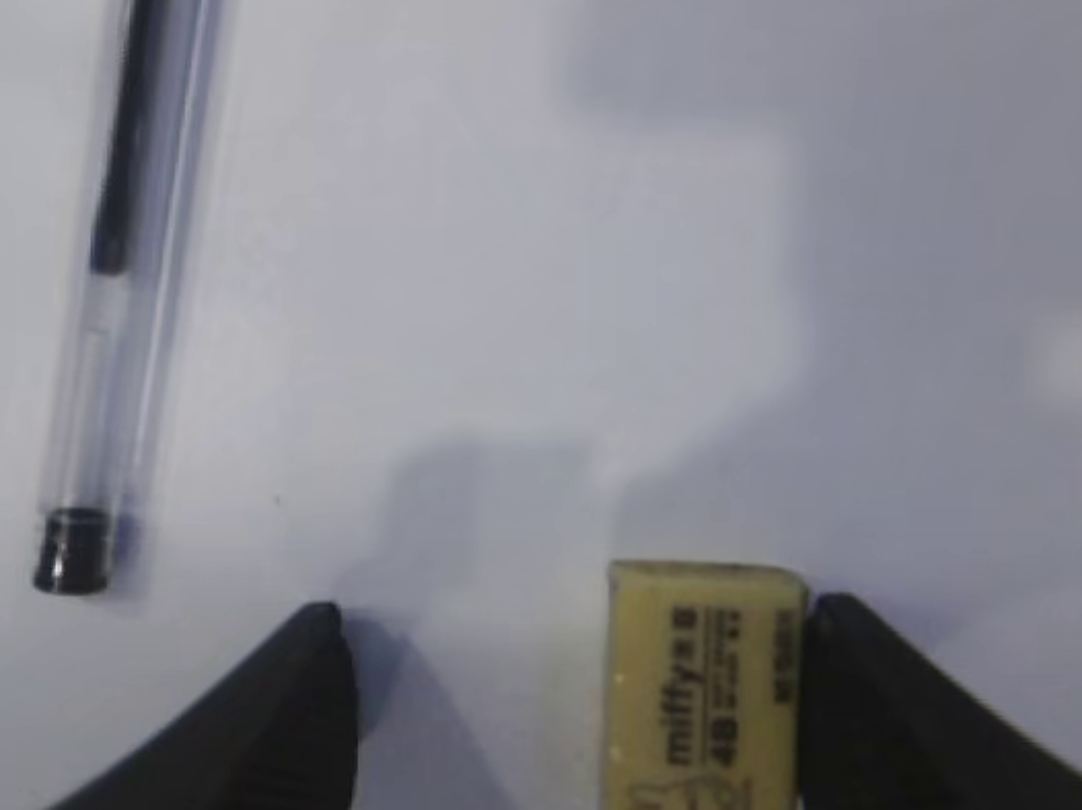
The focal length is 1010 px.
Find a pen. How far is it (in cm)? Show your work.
Pixel: (112, 352)
Endpoints: (85, 270), (173, 285)
Size in pixels = √((173 - 85)² + (285 - 270)²) = 89 px
Real size ≈ 1.1 cm
Depth = focal length × real size / size in pixels = 1010 × 1.1 / 89 = 12.5 cm
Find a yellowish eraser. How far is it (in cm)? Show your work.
Pixel: (706, 636)
Endpoints: (605, 712), (794, 720)
Size in pixels = √((794 - 605)² + (720 - 712)²) = 189 px
Real size ≈ 2.1 cm
Depth = focal length × real size / size in pixels = 1010 × 2.1 / 189 = 11.2 cm
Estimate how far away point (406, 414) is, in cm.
12.5
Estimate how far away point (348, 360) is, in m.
0.125
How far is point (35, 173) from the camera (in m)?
0.124
